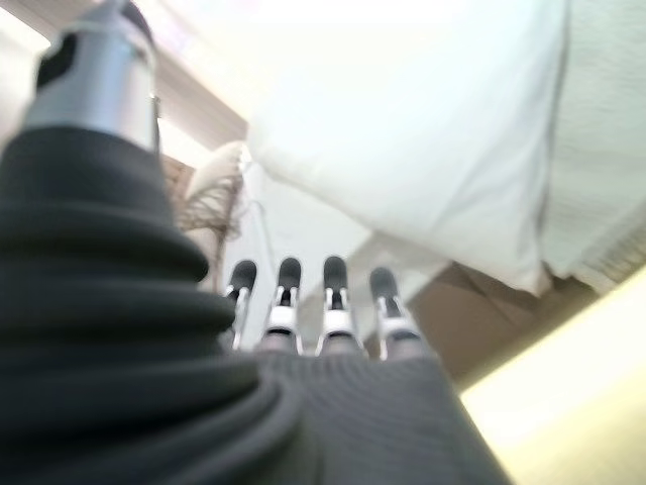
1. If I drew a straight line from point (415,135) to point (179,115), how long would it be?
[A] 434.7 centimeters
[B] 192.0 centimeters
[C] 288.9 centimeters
C
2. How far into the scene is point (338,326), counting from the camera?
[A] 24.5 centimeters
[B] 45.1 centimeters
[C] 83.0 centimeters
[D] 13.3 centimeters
D
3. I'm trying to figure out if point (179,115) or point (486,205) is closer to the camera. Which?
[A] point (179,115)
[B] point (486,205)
B
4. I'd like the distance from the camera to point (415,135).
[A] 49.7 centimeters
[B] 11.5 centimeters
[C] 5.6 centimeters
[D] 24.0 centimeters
A
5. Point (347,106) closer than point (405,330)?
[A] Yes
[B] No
B
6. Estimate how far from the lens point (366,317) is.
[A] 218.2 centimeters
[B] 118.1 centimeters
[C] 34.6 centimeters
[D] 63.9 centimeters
D
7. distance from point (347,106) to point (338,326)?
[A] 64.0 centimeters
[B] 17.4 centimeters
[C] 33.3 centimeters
A
